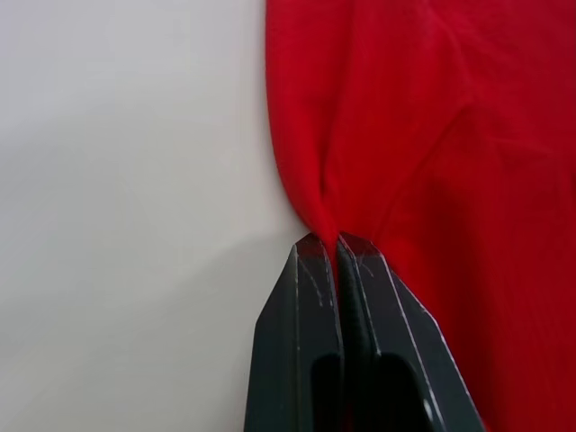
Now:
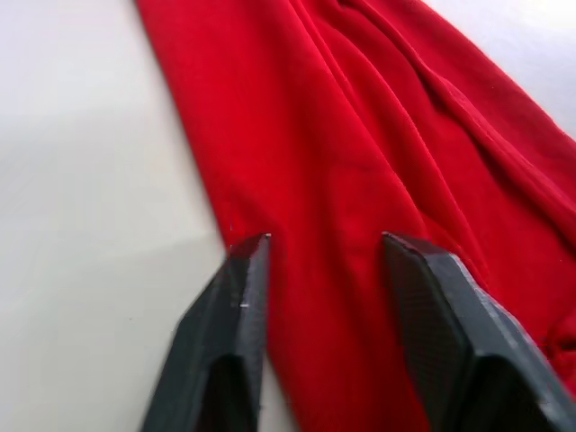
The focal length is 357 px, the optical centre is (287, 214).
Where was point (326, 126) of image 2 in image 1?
out of view
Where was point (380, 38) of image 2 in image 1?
out of view
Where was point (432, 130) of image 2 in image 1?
out of view
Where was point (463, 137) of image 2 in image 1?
out of view
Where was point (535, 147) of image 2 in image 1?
out of view
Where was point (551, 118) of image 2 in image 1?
out of view
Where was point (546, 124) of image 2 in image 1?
out of view
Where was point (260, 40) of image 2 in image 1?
out of view
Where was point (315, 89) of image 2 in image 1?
out of view
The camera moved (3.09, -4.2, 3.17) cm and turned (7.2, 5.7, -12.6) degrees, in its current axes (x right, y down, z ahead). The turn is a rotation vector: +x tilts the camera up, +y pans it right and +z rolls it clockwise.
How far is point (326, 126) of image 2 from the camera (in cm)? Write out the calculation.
Match in image 1: out of view, so can't triangulate
Estimated depth: about 11.9 cm
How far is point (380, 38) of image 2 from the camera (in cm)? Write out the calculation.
Match in image 1: out of view, so can't triangulate
Estimated depth: about 15.3 cm
